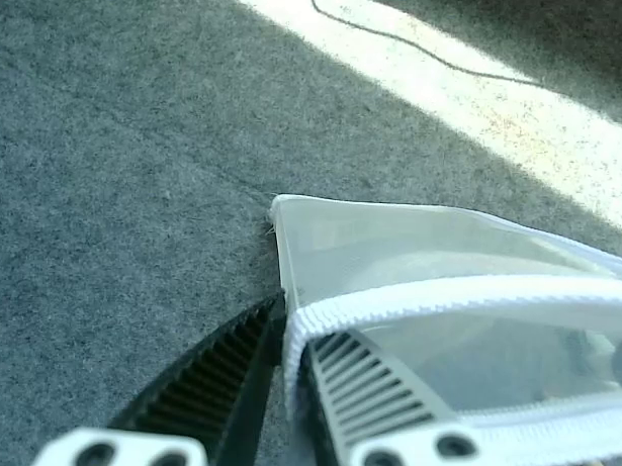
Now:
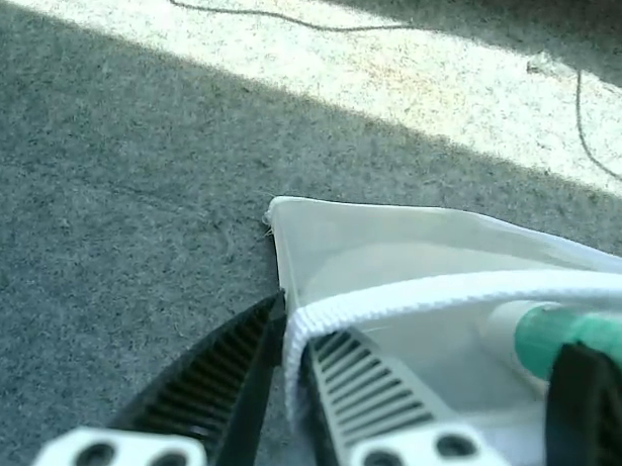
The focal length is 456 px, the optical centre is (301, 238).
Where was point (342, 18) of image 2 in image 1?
[475, 61]
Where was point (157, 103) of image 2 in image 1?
[280, 101]
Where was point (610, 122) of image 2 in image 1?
out of view
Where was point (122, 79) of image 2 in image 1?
[252, 71]
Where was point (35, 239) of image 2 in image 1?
[136, 203]
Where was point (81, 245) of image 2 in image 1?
[178, 219]
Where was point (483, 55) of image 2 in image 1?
[606, 129]
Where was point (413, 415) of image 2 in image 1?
on the gripper
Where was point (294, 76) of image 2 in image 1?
[417, 107]
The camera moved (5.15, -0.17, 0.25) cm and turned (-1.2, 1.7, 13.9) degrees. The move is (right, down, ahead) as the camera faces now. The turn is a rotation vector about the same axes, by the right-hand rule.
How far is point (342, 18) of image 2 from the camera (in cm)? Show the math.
In image 1: (475, 61)
Lens distortion: small
Without the rotation = (475, 61) rotated by (1.2, -1.7, -13.9) degrees = (413, 17)
Shift in x = 413 - 342 = 71 px
Pixels from centre = 413 - 301 = 112 px
Depth = (focal length × move right - pixels from centre × move ahead) / shift = (456 × 5.15 - 112 × 0.25) / 71 = (2348.4 - 28) / 71 = 2320.4 / 71 = 32.7 cm
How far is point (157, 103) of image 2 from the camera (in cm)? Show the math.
In image 1: (280, 101)
Lens distortion: small
Without the rotation = (280, 101) rotated by (1.2, -1.7, -13.9) degrees = (233, 101)
Shift in x = 233 - 157 = 76 px
Pixels from centre = 233 - 301 = -68 px
Depth = (focal length × move right - pixels from centre × move ahead) / shift = (456 × 5.15 - (-68) × 0.25) / 76 = (2348.4 - (-17)) / 76 = 2365.4 / 76 = 31.1 cm
